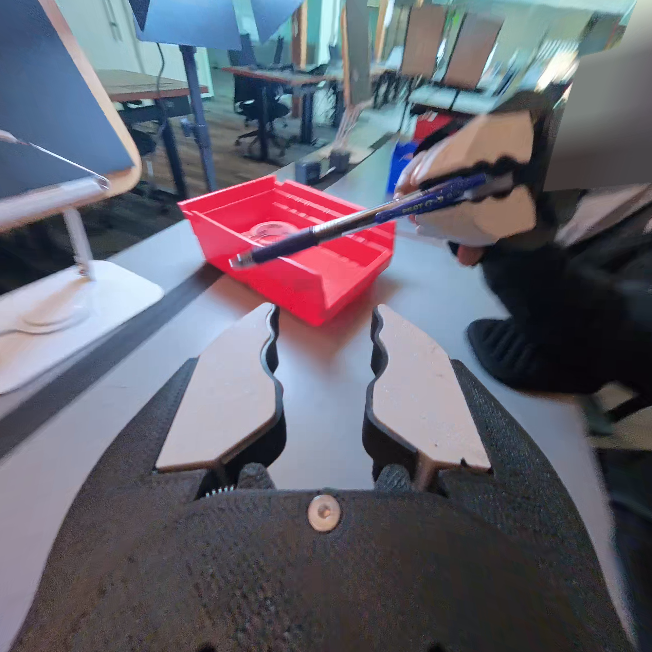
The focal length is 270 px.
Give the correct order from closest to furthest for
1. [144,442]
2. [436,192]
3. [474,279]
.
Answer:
[144,442] → [436,192] → [474,279]

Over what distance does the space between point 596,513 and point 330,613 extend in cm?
38.5

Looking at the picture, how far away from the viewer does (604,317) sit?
299mm

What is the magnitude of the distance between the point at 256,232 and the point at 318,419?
0.41 metres

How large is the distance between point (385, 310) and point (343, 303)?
28.6 centimetres

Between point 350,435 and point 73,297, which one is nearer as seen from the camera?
point 350,435

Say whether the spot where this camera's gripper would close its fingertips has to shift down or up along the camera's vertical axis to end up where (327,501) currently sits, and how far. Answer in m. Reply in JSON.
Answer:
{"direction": "down", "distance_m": 0.042}

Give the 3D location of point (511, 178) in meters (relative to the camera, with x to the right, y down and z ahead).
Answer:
(0.124, -0.099, 0.183)

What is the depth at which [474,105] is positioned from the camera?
219.9 cm

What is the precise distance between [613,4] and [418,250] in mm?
6022

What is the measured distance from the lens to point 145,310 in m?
0.40

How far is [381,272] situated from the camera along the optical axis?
477 millimetres

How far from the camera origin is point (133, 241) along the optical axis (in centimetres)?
175.7

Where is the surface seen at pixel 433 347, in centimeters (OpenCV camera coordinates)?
(3.9, 0.8, 9.8)

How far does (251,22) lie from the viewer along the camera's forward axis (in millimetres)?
4086

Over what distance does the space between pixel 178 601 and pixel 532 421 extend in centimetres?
41.3

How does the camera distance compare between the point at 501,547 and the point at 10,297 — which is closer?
the point at 501,547

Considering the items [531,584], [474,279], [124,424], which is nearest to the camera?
[531,584]

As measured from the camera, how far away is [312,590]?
0.04 metres

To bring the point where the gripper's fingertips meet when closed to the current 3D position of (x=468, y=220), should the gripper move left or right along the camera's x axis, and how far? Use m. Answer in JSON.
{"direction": "right", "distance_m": 0.077}

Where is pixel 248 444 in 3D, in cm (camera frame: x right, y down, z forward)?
(-1.9, 2.9, 6.6)

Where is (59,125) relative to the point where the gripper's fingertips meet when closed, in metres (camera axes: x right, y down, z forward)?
(-0.285, -0.206, 0.149)

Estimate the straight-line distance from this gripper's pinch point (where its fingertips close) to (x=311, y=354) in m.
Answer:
0.24

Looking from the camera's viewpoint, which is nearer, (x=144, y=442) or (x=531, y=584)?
(x=531, y=584)

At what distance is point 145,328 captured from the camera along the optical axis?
1.236 ft

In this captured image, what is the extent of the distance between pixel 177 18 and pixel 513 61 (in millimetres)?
5963

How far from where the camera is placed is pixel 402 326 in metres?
0.11
